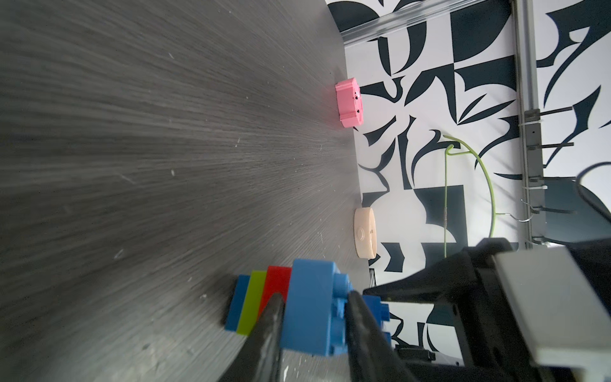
distance camera the blue end brick at pixel 319,287
Roughly is fine. approximately 0.08 meters
Does the blue end brick at pixel 319,287 fit in 0.01 meters of space side to side? no
How far does the lime green brick at pixel 251,309 lie from the point of view of this shot? Roughly is fine. approximately 0.13 meters
Could you tell me how far apart the lime green brick at pixel 251,309 and the blue end brick at pixel 319,287 really are? Roughly is fine. approximately 0.07 meters
